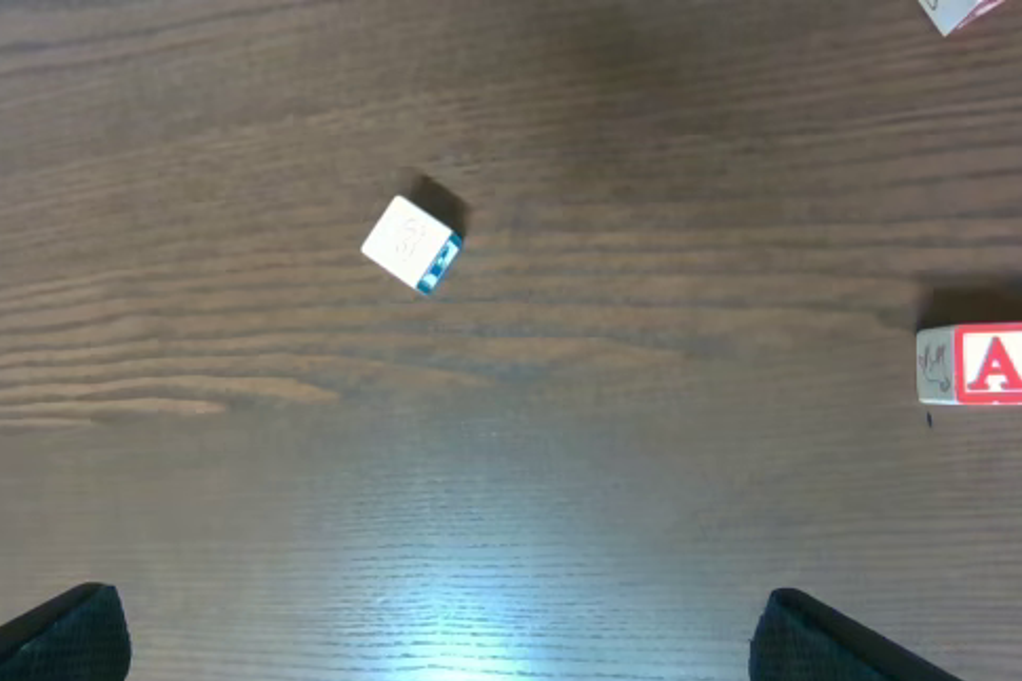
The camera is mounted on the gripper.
Question: Find the true width of the block at (411, 243).
Answer: To fit around the block at (411, 243), the fingers should spread 1.5 inches.

Question: What is the depth value of the cube at (978, 359)?
Answer: Looking through the camera, the cube at (978, 359) is about 9.8 inches away.

